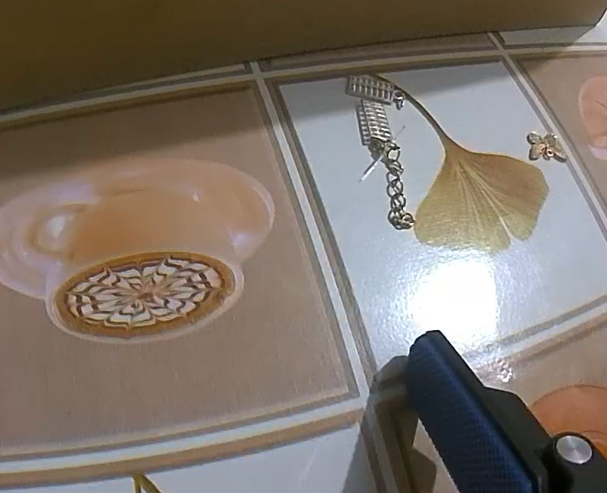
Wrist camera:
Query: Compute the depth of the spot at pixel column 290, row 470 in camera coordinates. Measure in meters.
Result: 0.108
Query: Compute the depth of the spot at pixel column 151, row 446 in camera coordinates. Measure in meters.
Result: 0.105
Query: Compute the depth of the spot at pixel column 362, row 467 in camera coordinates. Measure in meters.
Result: 0.111
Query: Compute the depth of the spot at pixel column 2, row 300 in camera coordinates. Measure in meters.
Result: 0.112
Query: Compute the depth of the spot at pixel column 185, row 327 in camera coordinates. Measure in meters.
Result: 0.118
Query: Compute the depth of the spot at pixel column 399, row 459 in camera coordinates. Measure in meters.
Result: 0.113
